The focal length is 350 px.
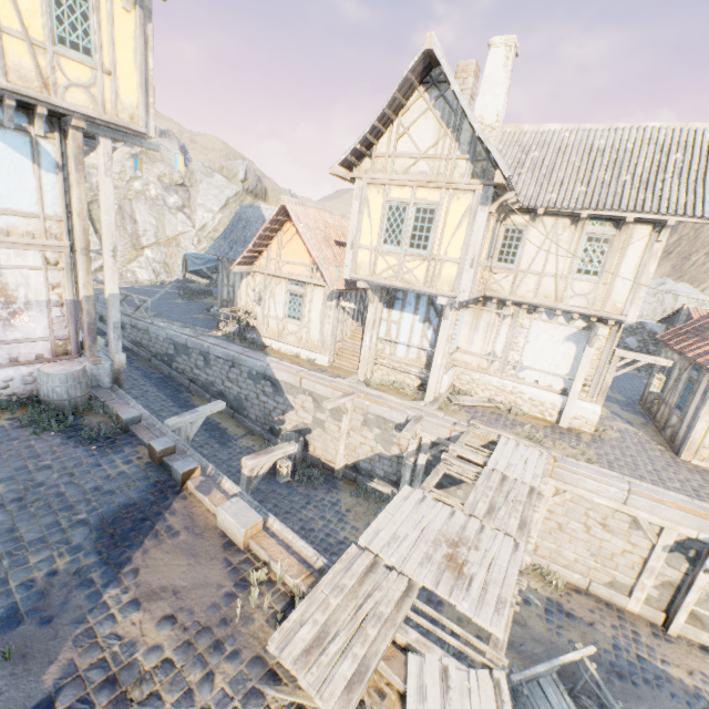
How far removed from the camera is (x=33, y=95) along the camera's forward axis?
7336mm

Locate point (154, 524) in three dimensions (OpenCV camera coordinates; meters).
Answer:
(-3.43, 2.92, 6.08)

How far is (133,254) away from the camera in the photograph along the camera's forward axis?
38.2 meters

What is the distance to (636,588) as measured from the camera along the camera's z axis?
30.9 ft

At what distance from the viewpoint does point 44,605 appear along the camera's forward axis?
15.2 ft

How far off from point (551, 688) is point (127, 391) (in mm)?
16480

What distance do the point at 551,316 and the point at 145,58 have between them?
13.9 meters

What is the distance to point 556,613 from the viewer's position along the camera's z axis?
923cm

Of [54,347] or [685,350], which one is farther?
[685,350]

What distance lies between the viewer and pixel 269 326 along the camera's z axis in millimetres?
16281

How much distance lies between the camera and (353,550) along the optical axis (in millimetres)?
5840

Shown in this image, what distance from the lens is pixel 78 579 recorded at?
197 inches

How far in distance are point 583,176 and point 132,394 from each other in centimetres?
1860

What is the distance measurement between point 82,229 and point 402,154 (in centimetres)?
871

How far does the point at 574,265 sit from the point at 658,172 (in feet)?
11.0

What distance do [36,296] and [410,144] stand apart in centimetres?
1054

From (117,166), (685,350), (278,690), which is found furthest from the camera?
(117,166)

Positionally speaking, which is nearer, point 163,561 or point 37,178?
point 163,561

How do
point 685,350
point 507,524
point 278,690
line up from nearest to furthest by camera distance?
point 278,690
point 507,524
point 685,350

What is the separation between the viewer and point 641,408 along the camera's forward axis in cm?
1568

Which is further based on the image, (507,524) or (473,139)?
(473,139)

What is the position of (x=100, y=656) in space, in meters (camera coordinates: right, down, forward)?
(-3.00, 3.56, 4.18)

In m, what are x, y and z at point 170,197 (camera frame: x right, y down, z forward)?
(-20.11, -17.09, 38.66)
